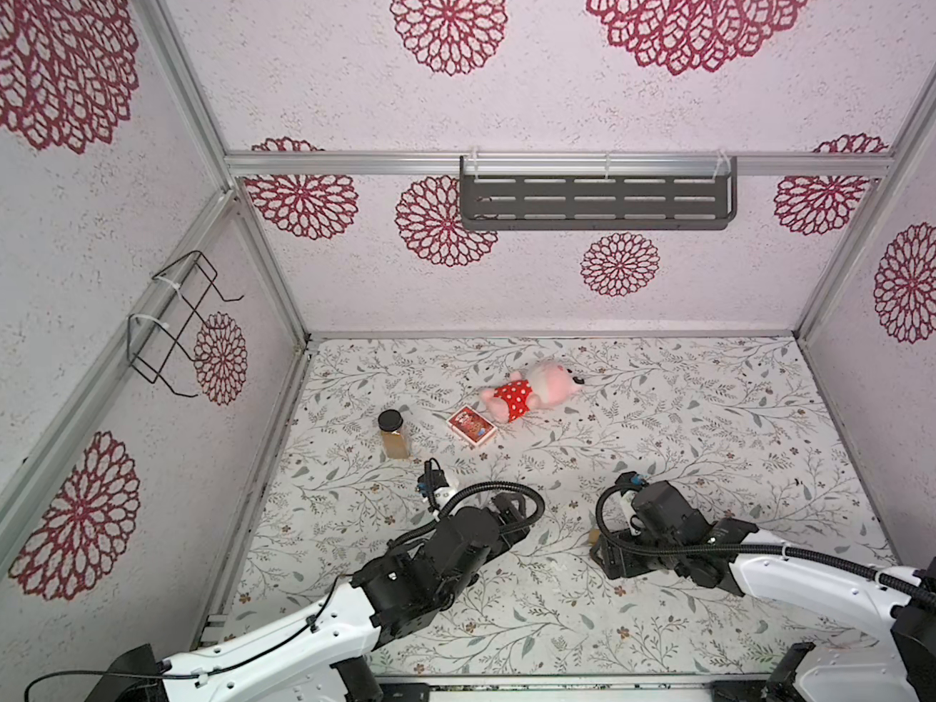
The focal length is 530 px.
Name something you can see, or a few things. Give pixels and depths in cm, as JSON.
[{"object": "brown spice jar black lid", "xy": [394, 440], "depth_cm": 97.4}]
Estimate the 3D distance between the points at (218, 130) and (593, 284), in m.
0.762
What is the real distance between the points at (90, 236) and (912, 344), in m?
1.275
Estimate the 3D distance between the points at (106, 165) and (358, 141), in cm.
37.2
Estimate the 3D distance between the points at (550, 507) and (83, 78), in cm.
90.1
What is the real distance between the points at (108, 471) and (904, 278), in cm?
130.4
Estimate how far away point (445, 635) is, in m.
0.824
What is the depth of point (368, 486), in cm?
99.0
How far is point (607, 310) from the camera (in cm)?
125.1
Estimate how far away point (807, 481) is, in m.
0.995
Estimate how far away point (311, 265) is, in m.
1.126
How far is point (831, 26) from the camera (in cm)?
80.3
